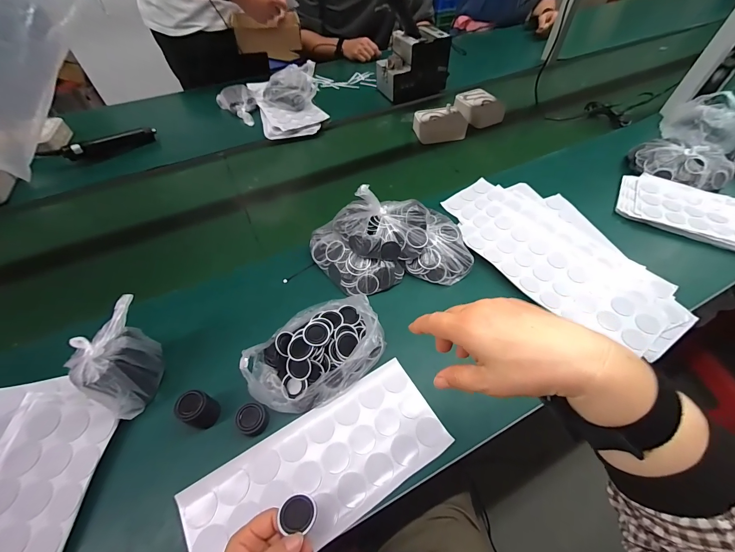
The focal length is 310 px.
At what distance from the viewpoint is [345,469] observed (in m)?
0.408

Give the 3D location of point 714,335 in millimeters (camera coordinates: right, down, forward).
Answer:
(1148, 195, 1039)

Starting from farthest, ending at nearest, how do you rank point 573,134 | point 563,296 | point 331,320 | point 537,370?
point 573,134
point 563,296
point 331,320
point 537,370

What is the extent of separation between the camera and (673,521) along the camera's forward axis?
0.206 m

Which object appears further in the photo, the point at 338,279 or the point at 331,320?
the point at 338,279

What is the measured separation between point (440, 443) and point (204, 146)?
1.345 metres

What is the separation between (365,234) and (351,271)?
0.227ft

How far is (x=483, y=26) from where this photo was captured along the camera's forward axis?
1.336m

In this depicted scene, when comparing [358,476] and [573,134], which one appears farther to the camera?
[573,134]

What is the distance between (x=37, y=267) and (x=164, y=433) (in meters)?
0.461

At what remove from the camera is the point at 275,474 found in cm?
40.6

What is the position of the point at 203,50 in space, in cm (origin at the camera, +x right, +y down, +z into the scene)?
(-59.6, -81.8, 114.1)

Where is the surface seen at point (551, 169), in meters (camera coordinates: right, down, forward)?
(0.443, -0.256, 0.756)

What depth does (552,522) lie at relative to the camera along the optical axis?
0.852m

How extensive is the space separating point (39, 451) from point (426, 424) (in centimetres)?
51.2

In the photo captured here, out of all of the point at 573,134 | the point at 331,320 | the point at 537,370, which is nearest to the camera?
the point at 537,370

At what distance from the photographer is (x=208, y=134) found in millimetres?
1246

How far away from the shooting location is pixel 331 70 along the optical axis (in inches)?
46.78

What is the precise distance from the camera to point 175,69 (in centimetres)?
111.1

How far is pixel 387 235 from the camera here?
528 millimetres

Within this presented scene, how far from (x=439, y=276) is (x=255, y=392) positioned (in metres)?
0.344

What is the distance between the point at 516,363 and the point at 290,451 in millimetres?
333

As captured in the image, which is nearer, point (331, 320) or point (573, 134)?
point (331, 320)
